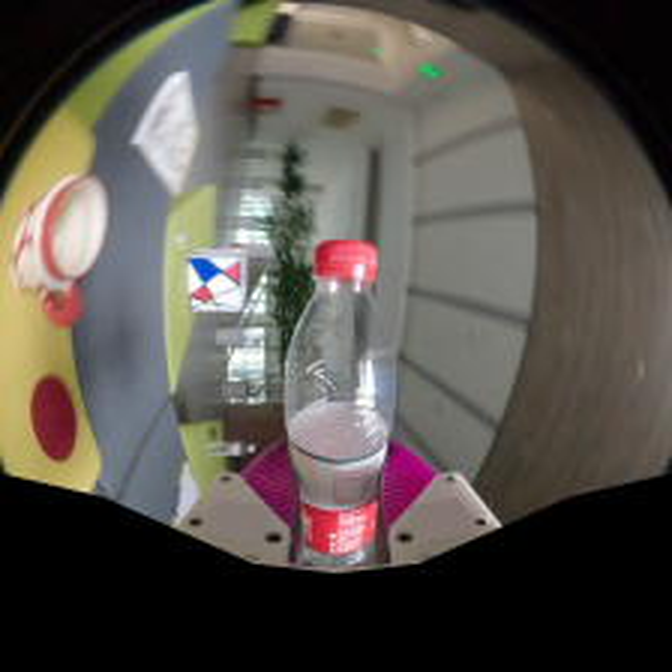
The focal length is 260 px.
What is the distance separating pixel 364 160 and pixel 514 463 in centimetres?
696.6

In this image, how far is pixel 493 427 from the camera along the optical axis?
2524 millimetres

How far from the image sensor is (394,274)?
4.614 metres

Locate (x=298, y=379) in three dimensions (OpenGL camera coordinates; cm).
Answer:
(-1.7, -2.0, -11.6)

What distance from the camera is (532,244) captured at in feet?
6.449

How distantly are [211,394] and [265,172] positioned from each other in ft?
17.095

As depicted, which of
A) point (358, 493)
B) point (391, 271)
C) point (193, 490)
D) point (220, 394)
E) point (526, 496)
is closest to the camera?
point (358, 493)

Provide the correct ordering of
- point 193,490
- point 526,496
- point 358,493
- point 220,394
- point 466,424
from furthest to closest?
point 220,394
point 466,424
point 526,496
point 193,490
point 358,493

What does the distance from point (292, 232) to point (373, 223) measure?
1866 millimetres

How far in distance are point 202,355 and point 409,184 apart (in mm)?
4210

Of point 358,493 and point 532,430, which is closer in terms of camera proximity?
point 358,493

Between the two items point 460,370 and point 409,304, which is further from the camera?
point 409,304

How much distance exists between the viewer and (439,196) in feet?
10.847

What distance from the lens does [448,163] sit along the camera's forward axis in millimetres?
2968

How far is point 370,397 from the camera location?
0.113m

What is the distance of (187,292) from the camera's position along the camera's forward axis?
84.5 cm

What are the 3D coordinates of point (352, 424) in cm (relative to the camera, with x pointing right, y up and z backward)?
(0.7, -3.9, -11.1)

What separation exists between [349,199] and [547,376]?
6.670 m

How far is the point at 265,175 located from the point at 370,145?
2.670 metres

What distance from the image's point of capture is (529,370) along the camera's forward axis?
207.0cm

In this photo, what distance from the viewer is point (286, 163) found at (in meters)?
5.098

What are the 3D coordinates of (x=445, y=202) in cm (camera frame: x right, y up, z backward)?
(157.2, 191.5, -320.3)

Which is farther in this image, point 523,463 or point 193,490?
point 523,463
